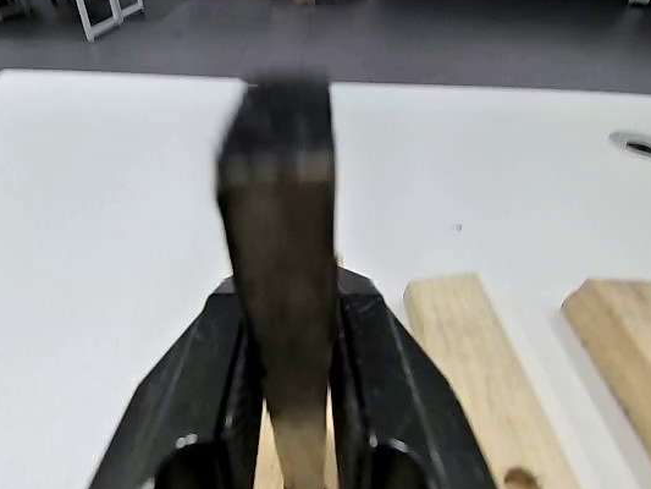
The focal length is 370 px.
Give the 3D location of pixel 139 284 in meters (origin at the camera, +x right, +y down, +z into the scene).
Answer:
(-0.104, 0.022, 0.202)

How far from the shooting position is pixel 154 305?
19.2cm

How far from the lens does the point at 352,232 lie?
0.807 feet

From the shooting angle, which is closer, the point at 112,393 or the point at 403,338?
the point at 403,338

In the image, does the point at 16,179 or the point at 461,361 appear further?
the point at 16,179

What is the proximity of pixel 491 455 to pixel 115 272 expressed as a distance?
204 mm

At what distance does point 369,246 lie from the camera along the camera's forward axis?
237 mm

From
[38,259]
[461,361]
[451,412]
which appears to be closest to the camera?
[451,412]

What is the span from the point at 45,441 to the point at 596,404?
9.21 inches

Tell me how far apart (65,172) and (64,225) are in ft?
0.224

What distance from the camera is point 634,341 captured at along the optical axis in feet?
0.532

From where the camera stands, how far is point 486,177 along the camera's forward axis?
306mm

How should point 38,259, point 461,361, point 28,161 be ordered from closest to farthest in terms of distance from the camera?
point 461,361
point 38,259
point 28,161

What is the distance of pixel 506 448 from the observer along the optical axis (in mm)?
132

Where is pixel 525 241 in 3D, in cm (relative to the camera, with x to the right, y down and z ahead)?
(13.1, -0.2, 25.0)

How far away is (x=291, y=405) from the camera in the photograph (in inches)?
2.71

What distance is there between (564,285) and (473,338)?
0.096m

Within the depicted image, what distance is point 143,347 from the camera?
6.81 inches

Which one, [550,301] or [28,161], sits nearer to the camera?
[550,301]

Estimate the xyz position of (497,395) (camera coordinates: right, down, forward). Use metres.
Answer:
(0.067, 0.059, 0.145)

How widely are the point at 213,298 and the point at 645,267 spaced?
10.83 inches

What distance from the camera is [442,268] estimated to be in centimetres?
22.7

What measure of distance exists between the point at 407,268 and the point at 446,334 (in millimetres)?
65
